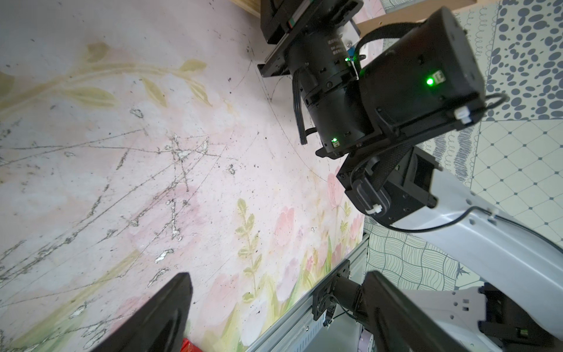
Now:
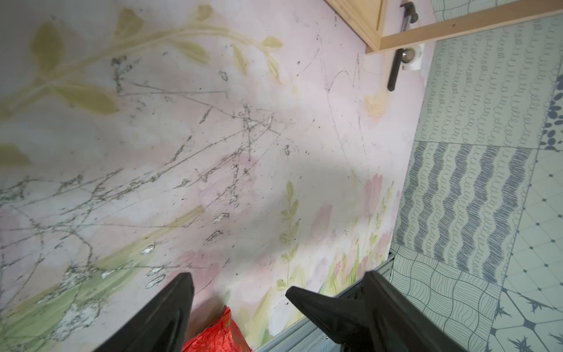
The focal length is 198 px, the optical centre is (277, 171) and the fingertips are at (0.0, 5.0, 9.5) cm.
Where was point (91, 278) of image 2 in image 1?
out of view
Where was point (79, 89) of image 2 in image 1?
out of view
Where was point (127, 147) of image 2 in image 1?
[25, 217]
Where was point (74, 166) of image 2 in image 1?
out of view
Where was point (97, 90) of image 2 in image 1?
out of view
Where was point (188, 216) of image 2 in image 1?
[122, 265]
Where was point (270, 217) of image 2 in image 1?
[223, 238]
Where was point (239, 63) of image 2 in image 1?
[154, 96]
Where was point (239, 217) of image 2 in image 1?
[187, 248]
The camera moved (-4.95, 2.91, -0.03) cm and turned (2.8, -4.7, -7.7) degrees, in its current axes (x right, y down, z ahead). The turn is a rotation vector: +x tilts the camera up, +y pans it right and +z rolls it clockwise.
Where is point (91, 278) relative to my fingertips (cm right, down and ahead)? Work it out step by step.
Same point in image 1: out of view, so can't triangulate
Estimated depth ≈ 14.1 cm
Right of the camera ≈ -13.3 cm
Down from the camera ≈ 7.2 cm
Offset = (right, down, depth) − fingertips = (-13.3, 7.2, 14.1) − (0.0, 5.0, 9.5) = (-13.3, 2.2, 4.6) cm
Would the fingertips close on that exact spot? no
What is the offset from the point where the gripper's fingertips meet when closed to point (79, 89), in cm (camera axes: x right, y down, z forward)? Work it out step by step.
Same point in image 1: out of view, so can't triangulate
Estimated depth ≈ 12.1 cm
Right of the camera ≈ -12.2 cm
Down from the camera ≈ -4.7 cm
Offset = (right, down, depth) − fingertips = (-12.2, -4.7, 12.1) − (0.0, 5.0, 9.5) = (-12.2, -9.7, 2.6) cm
Would the fingertips close on that exact spot? no
